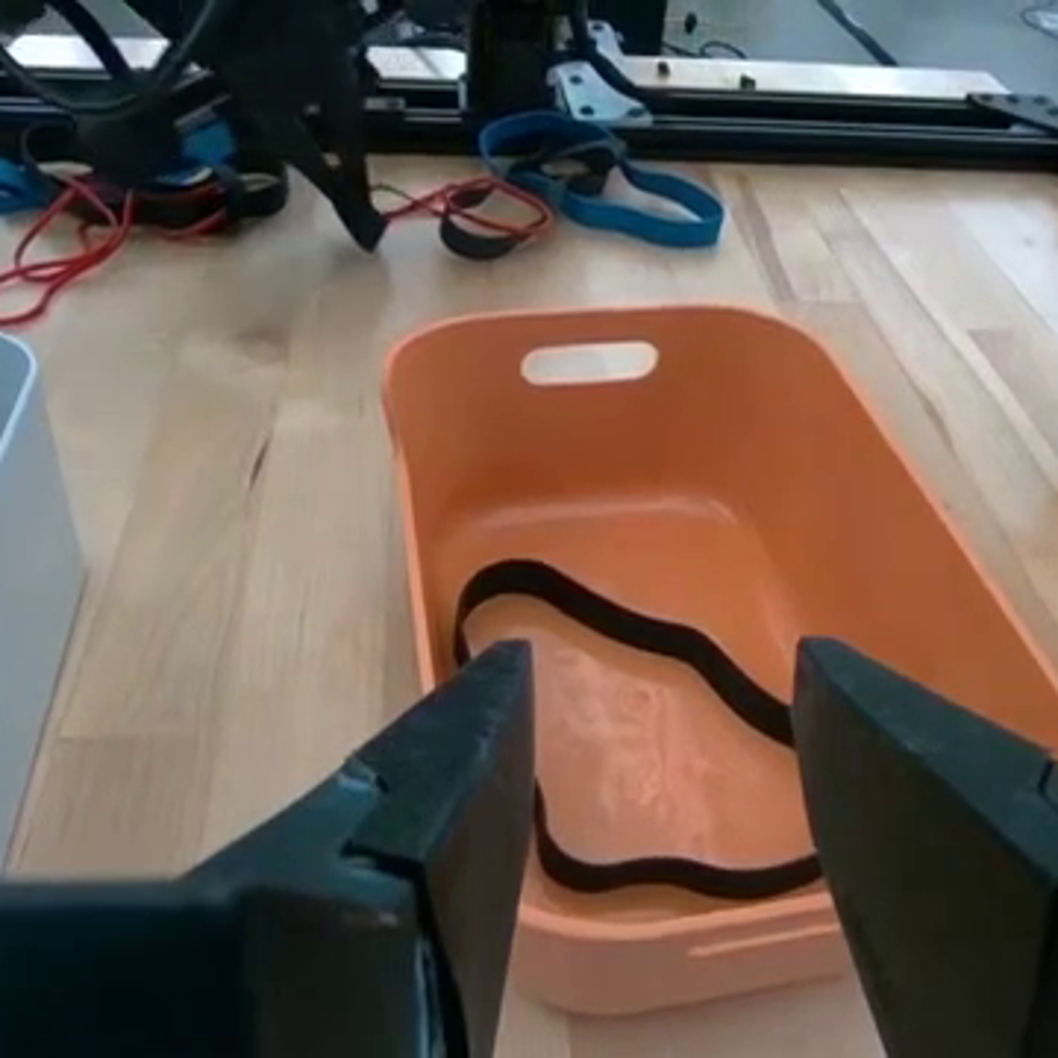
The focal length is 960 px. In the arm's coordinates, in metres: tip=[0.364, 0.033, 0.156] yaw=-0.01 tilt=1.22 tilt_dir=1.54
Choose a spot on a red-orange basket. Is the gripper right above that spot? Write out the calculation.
Red-orange basket: at (921, 589)
Where the gripper would land: below the picture
Offset right in the picture ≈ 0.091 m
Offset up in the picture ≈ 0.115 m
Picture right, in the arm's axes = (cos(yaw), sin(yaw)) = (cos(-0.01), sin(-0.01)) = (1.000, -0.010)
Picture up, in the arm's axes = (-sin(yaw), cos(yaw)) = (0.010, 1.000)
Move = offset right · picture right + offset up · picture up = 0.091 · (1.000, -0.010) + 0.115 · (0.010, 1.000) = (0.092, 0.114) m
Goal = tip + move = (0.364, 0.033) + (0.092, 0.114) = (0.456, 0.147) m
Length of the move = √(0.092² + 0.114²) = 0.146 m
Lined up (within 0.02 m)? 0.146 ≥ 0.02, so no
